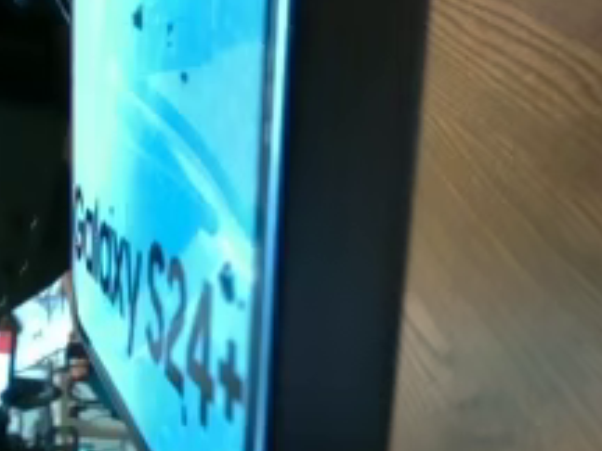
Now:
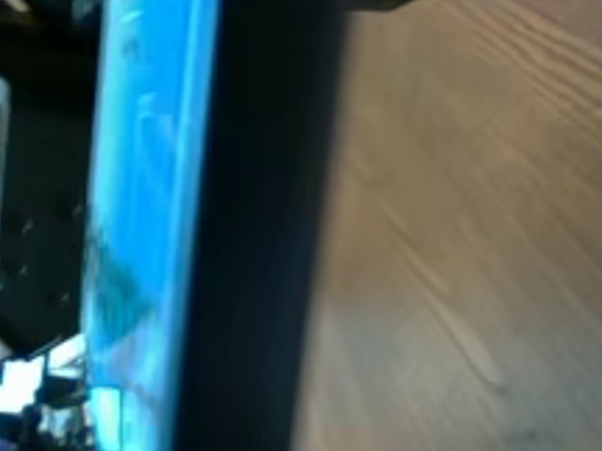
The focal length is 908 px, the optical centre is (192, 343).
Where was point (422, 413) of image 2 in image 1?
hidden
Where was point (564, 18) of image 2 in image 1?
out of view
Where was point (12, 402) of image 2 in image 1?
out of view
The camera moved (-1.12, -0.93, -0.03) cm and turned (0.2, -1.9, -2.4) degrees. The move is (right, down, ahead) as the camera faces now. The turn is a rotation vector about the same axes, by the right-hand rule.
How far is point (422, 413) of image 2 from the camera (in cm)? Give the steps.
Match in image 1: hidden, so can't triangulate
Estimated depth ≈ 56.5 cm
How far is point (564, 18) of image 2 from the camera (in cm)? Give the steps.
Match in image 1: out of view, so can't triangulate
Estimated depth ≈ 46.4 cm
